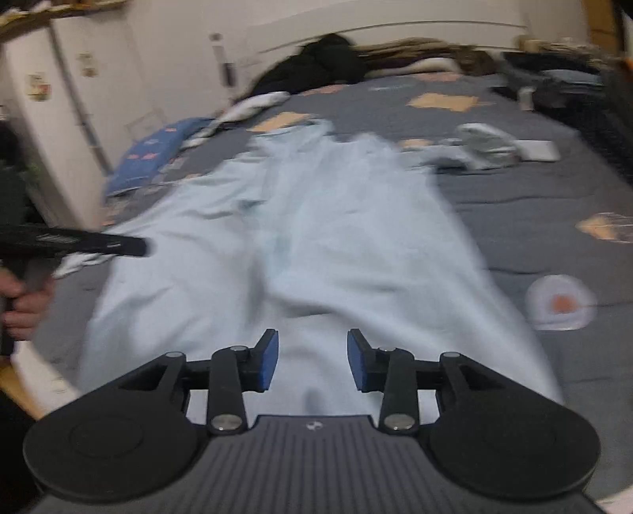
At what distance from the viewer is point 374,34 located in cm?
131.3

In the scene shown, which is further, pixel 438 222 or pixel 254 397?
pixel 438 222

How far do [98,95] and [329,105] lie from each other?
1.889 meters

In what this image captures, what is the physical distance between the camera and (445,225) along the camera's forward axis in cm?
28.7

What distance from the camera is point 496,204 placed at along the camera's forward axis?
309mm

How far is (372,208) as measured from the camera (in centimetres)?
34.9

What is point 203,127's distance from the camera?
132.0 cm

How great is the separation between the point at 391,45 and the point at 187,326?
1555 mm

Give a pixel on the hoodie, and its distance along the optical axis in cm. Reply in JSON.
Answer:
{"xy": [336, 237], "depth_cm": 31.3}

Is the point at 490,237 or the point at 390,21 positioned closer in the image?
the point at 490,237

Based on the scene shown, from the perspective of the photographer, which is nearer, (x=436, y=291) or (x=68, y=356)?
(x=436, y=291)

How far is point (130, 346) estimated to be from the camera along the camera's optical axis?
0.275 m

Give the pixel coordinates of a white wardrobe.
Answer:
(79, 99)

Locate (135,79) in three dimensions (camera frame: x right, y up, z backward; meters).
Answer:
(-1.505, 1.578, -1.772)

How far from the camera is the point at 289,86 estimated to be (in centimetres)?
129.5

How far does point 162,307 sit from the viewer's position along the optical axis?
1.017 feet

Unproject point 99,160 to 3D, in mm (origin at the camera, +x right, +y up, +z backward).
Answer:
(-1564, 769, -1629)

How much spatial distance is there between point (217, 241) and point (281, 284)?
0.154m

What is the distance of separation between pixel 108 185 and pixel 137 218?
831 mm
